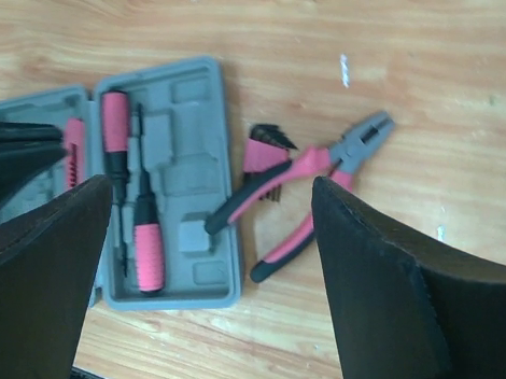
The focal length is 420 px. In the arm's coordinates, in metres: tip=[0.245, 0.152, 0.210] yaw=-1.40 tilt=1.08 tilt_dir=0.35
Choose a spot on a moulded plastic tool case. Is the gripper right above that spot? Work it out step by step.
Moulded plastic tool case: at (180, 95)
Where the gripper would land: (297, 200)
Gap right in the picture ≈ -0.100 m
Gap up in the picture ≈ 0.092 m
Picture right, in the arm's axes = (cos(yaw), sin(yaw)) = (cos(-1.40), sin(-1.40)) = (0.170, -0.985)
Picture up, in the arm's axes = (-sin(yaw), cos(yaw)) = (0.985, 0.170)
Move = gap right × picture right + gap up × picture up = -0.100 × (0.170, -0.985) + 0.092 × (0.985, 0.170) = (0.074, 0.114) m
Goal = tip + move = (0.245, 0.152) + (0.074, 0.114) = (0.319, 0.266) m
Length of the move = √(0.074² + 0.114²) = 0.136 m
Lined up (within 0.02 m)? 0.136 ≥ 0.02, so no
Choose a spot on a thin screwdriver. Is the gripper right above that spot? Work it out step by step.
Thin screwdriver: at (146, 221)
Where the gripper would land: (297, 200)
Gap right in the picture ≈ -0.122 m
Gap up in the picture ≈ -0.018 m
Picture right, in the arm's axes = (cos(yaw), sin(yaw)) = (cos(-1.40), sin(-1.40)) = (0.170, -0.985)
Picture up, in the arm's axes = (-sin(yaw), cos(yaw)) = (0.985, 0.170)
Move = gap right × picture right + gap up × picture up = -0.122 × (0.170, -0.985) + (-0.018) × (0.985, 0.170) = (-0.038, 0.117) m
Goal = tip + move = (0.245, 0.152) + (-0.038, 0.117) = (0.207, 0.269) m
Length of the move = √((-0.038)² + 0.117²) = 0.123 m
Lined up (within 0.02 m)? 0.123 ≥ 0.02, so no
